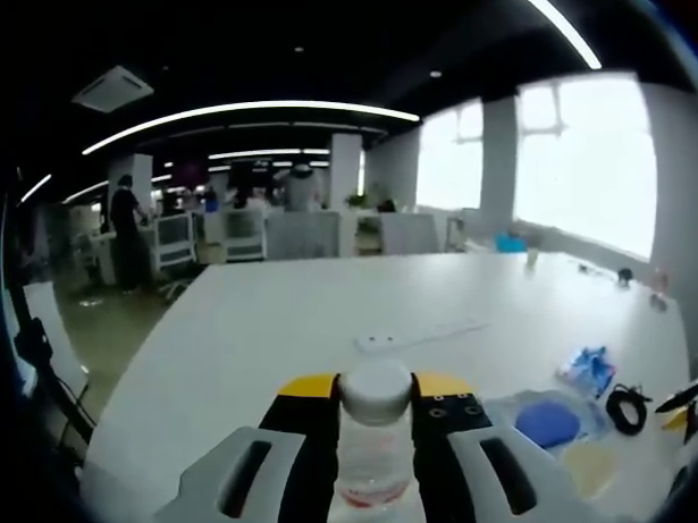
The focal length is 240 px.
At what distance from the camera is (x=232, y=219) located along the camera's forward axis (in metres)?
2.145

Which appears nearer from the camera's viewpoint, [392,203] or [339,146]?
[392,203]

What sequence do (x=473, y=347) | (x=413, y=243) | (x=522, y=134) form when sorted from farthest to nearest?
(x=522, y=134) → (x=413, y=243) → (x=473, y=347)

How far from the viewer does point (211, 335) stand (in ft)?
1.332

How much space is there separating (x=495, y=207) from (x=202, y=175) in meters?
3.890

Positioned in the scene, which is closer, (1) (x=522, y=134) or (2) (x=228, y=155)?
(1) (x=522, y=134)

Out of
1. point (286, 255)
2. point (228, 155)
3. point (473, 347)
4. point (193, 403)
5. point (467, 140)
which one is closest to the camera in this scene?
point (193, 403)

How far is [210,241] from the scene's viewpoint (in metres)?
4.115

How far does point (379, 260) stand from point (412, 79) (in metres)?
3.425

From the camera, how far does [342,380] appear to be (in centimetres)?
9.9

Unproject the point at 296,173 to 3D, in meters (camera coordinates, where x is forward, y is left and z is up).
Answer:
(2.458, 0.575, 0.959)

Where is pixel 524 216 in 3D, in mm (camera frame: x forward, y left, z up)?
(2157, -1962, 539)

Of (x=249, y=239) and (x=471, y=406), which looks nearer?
(x=471, y=406)

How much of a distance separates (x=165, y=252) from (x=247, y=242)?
981 millimetres

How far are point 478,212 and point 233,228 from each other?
7.356ft

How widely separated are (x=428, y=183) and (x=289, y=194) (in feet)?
8.547

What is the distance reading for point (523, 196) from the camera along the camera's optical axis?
7.021 ft

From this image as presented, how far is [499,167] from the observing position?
239.7 cm

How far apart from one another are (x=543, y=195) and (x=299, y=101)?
3.809 metres

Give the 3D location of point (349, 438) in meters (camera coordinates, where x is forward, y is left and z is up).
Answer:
(0.219, 0.004, -0.199)

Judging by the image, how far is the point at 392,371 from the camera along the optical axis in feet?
0.327

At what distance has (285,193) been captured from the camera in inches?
98.49

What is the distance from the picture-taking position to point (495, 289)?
0.654 metres
